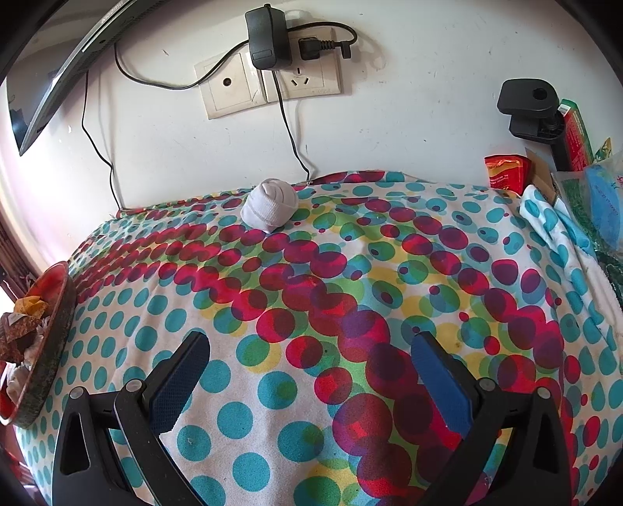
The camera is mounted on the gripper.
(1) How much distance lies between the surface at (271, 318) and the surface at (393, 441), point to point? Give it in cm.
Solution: The distance from the surface at (271, 318) to the surface at (393, 441) is 11 cm.
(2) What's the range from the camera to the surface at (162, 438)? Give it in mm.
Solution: In camera coordinates, the surface at (162, 438) has a depth of 103 mm.
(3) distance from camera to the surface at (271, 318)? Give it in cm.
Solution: The z-distance from the camera to the surface at (271, 318) is 17 cm.
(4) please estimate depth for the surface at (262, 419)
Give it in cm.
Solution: In this image, the depth of the surface at (262, 419) is roughly 11 cm.
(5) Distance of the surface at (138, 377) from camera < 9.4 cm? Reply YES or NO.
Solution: NO
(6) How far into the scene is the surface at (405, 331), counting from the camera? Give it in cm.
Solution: Seen from the camera, the surface at (405, 331) lies at a depth of 14 cm.
